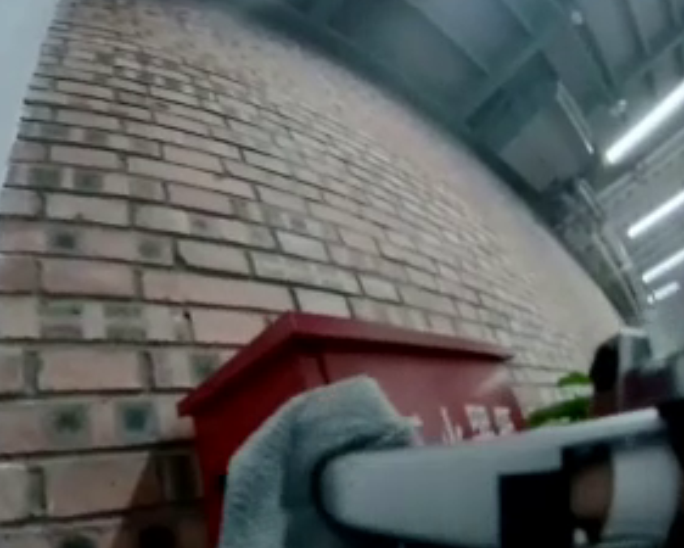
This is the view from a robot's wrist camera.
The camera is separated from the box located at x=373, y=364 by 27.2 cm.
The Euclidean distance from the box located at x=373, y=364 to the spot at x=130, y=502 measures 24.8 cm.
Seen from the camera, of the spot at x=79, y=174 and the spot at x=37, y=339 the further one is the spot at x=79, y=174.
